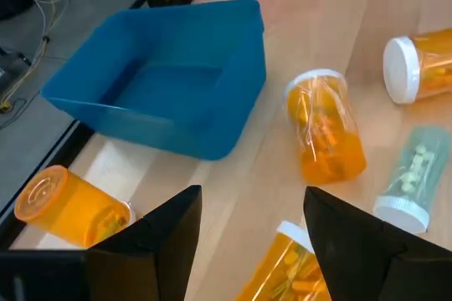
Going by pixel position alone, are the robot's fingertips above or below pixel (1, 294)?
Above

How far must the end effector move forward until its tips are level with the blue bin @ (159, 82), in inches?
8.8 in

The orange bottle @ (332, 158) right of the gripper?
Yes

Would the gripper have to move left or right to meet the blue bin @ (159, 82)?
Left

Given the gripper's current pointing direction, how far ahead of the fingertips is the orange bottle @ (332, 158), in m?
0.056 m

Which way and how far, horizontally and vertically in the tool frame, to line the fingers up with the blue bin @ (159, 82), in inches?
Left 3.6 in; up 1.0 in

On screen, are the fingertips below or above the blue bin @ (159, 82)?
Below

